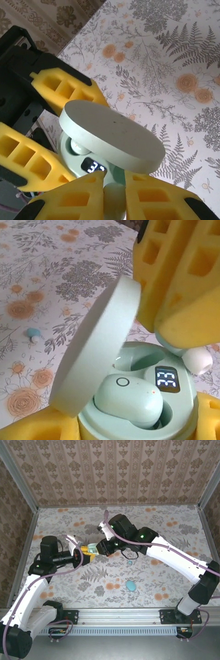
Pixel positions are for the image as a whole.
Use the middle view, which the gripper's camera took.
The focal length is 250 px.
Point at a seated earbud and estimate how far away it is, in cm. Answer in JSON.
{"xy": [127, 398], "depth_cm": 7.1}
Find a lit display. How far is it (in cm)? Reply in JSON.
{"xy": [164, 378], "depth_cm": 8.7}
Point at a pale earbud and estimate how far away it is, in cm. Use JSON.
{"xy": [197, 359], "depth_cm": 9.3}
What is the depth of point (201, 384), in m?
0.422
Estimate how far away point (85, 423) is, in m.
0.071
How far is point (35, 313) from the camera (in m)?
0.436
